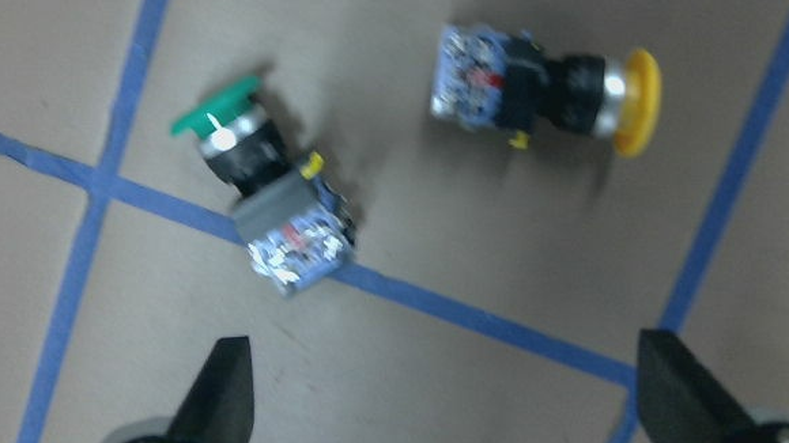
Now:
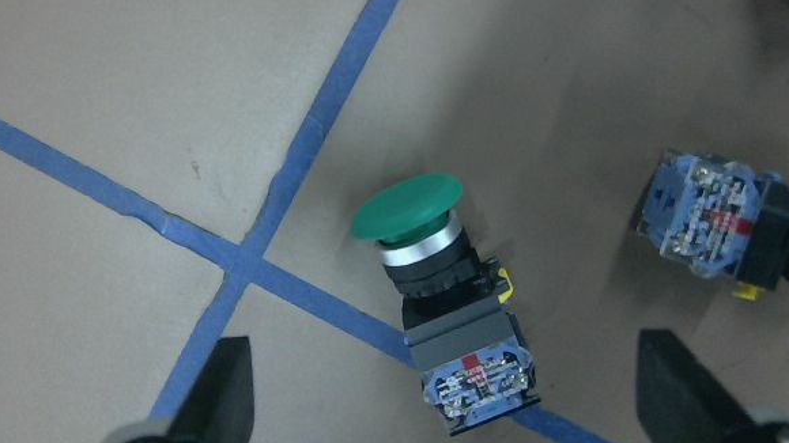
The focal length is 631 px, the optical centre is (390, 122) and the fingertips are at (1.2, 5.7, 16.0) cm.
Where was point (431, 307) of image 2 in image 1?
[250, 189]
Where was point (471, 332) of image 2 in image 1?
[282, 204]
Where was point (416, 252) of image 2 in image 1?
[225, 140]
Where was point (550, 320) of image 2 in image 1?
[373, 195]
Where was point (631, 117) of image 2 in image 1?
[412, 5]
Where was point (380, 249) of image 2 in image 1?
[198, 145]
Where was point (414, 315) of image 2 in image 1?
[242, 202]
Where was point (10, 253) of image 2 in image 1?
out of view
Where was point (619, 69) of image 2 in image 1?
out of view
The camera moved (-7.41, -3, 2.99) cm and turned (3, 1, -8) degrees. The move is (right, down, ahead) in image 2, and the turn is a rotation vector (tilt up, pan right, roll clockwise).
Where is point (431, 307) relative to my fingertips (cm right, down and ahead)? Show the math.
Same point in image 1: (250, 189)
Lens distortion: small
Without the rotation = (250, 189) rotated by (-3, -1, 8) degrees = (227, 202)
Parallax in x = 227 - 431 = -204 px
Pixels from centre = 227 - 390 = -163 px
Depth = (focal length * move right - pixels from centre * move ahead) / parallax = (631 * (-7.41) - (-163) * 2.99) / (-204) = (-4675.71 - (-487.37)) / (-204) = -4188.34 / (-204) = 20.5 cm
Right of the camera = (x - centre x) * depth / focal length = (431 - 390) * 20.5 / 631 = 1.3 cm
Down from the camera = (y - centre y) * depth / focal length = (307 - 122) * 20.5 / 631 = 6.0 cm
From the fingertips = (right, down, depth) - fingertips = (1.3, 6.0, 20.5) - (1.2, 5.7, 16.0) = (0.1, 0.3, 4.5) cm
Would the fingertips close on that exact spot? no
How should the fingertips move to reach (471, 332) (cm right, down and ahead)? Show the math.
Same point in image 1: (282, 204)
Lens distortion: small
Without the rotation = (282, 204) rotated by (-3, -1, 8) degrees = (257, 221)
Parallax in x = 257 - 471 = -214 px
Pixels from centre = 257 - 390 = -133 px
Depth = (focal length * move right - pixels from centre * move ahead) / parallax = (631 * (-7.41) - (-133) * 2.99) / (-214) = (-4675.71 - (-397.67)) / (-214) = -4278.04 / (-214) = 20.0 cm
Right of the camera = (x - centre x) * depth / focal length = (471 - 390) * 20.0 / 631 = 2.6 cm
Down from the camera = (y - centre y) * depth / focal length = (332 - 122) * 20.0 / 631 = 6.7 cm
From the fingertips = (right, down, depth) - fingertips = (2.6, 6.7, 20.0) - (1.2, 5.7, 16.0) = (1.4, 1.0, 4.0) cm
Would the fingertips close on that exact spot? no
